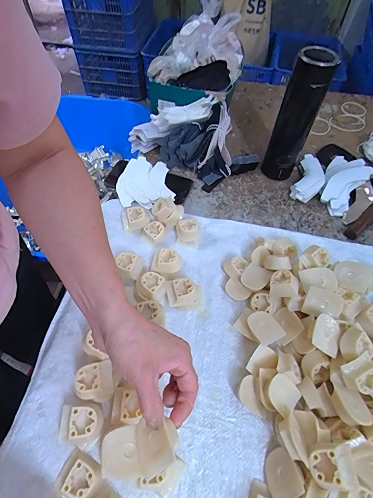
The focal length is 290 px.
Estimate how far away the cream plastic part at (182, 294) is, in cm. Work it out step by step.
Edge pixels: (166, 294), (202, 294)
Actual size ~ 5.3 cm
Size in pixels = 202 - 166 = 36 px
Distance = focal length * actual size / size in pixels = 290 * 5.3 / 36 = 42.7 cm
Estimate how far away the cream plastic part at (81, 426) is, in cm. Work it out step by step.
Edge pixels: (82, 405), (82, 448)
Actual size ~ 5.0 cm
Size in pixels = 448 - 405 = 43 px
Distance = focal length * actual size / size in pixels = 290 * 5.0 / 43 = 33.7 cm
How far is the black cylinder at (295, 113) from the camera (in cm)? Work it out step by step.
Edge pixels: (324, 47), (266, 177)
Actual size ~ 26.2 cm
Size in pixels = sqrt((324 - 266)**2 + (177 - 47)**2) = 142 px
Distance = focal length * actual size / size in pixels = 290 * 26.2 / 142 = 53.5 cm
